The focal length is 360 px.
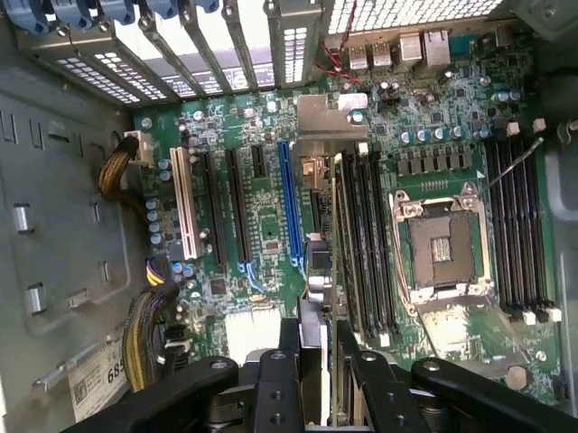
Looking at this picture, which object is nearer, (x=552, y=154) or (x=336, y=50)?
(x=336, y=50)

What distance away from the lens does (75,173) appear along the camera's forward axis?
21.0cm

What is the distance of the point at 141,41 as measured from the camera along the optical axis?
0.599 feet

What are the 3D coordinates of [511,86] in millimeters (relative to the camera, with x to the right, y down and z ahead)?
(177, -107, 279)

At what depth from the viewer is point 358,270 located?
11.07 inches

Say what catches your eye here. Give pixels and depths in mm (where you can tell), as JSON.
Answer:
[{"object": "gpu", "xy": [336, 270]}, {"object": "open processor socket", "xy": [442, 249], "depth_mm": 284}, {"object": "green motherboard", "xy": [262, 226], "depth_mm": 285}]

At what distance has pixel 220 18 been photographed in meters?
0.173

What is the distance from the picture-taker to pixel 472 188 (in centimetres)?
28.1

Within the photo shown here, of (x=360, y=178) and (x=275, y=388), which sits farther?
(x=360, y=178)

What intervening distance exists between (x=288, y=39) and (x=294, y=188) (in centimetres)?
11.5

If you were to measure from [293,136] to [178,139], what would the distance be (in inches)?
3.59

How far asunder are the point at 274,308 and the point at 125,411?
21.2 cm

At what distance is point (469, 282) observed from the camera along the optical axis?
0.930ft

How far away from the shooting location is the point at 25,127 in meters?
0.173

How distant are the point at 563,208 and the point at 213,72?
280 mm

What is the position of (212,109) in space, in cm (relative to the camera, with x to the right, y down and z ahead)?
(-6.0, -8.8, 28.1)

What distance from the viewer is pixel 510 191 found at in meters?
0.280

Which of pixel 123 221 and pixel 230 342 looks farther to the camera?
pixel 230 342
